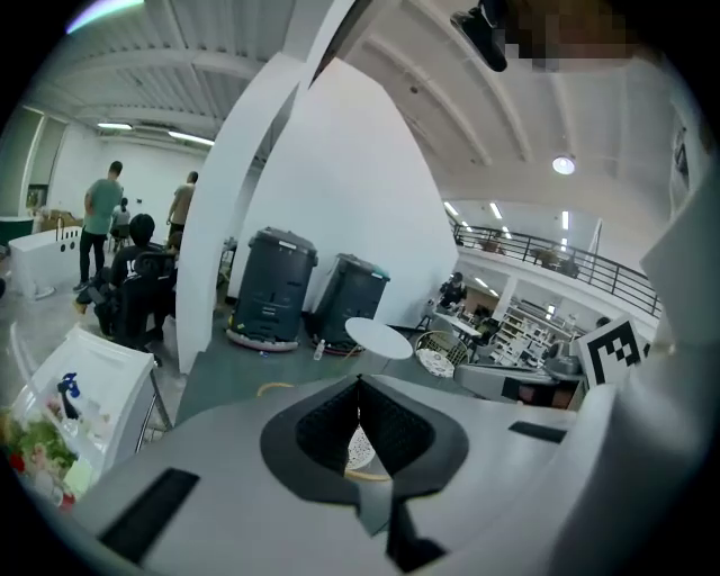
the point at (354, 216) to the table near (379, 339) dist (feet)	5.7
